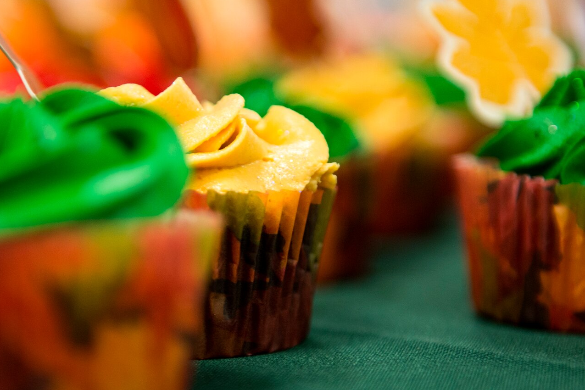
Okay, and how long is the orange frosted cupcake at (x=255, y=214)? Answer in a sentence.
A ruler laid along the orange frosted cupcake at (x=255, y=214) would read about 6.7 centimetres.
